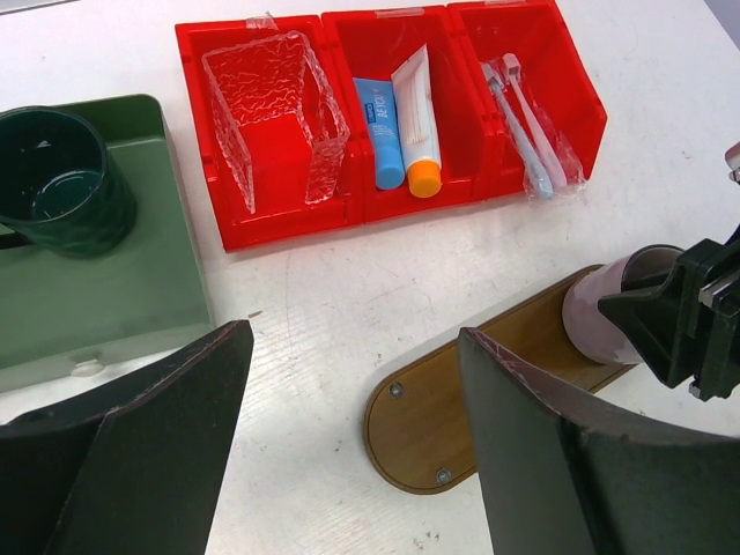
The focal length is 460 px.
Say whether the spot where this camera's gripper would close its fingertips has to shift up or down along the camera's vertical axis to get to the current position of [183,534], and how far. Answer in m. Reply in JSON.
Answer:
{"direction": "down", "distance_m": 0.038}

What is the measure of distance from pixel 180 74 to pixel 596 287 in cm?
42.5

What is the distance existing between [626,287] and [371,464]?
0.236 m

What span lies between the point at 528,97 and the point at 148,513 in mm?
495

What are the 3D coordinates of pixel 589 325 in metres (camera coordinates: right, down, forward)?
(0.185, 0.036, 0.378)

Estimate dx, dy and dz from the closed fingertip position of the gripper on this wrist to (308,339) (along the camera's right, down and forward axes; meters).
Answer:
(-0.046, 0.031, 0.241)

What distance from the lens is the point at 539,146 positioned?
0.434m

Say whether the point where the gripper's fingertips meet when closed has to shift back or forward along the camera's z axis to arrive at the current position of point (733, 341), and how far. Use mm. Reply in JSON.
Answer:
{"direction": "forward", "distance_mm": 78}

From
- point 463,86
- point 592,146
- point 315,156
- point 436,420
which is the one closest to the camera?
point 315,156

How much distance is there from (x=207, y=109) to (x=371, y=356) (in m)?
0.239

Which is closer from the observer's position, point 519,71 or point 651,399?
point 651,399

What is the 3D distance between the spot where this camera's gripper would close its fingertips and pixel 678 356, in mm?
229

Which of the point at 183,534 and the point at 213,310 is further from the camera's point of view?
the point at 213,310

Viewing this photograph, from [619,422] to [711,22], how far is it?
768 millimetres

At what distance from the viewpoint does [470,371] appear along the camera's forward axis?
129 millimetres

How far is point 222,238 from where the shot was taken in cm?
36.0

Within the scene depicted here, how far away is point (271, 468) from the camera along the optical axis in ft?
1.175

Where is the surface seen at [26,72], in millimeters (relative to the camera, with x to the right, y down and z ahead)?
(-308, -190, 405)

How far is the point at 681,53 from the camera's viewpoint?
1.880 feet

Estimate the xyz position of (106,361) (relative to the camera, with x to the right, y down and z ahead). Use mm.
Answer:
(-196, 59, 340)

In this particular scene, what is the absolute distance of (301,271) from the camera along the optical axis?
1.330 feet

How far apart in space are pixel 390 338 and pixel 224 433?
0.937 feet

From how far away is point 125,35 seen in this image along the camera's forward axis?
434 millimetres

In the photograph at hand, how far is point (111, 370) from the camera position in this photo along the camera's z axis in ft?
1.161

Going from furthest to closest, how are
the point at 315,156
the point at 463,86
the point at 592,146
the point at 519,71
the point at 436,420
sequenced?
the point at 519,71 → the point at 592,146 → the point at 463,86 → the point at 436,420 → the point at 315,156

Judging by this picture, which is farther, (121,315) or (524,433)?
(121,315)

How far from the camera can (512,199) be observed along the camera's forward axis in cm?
46.8
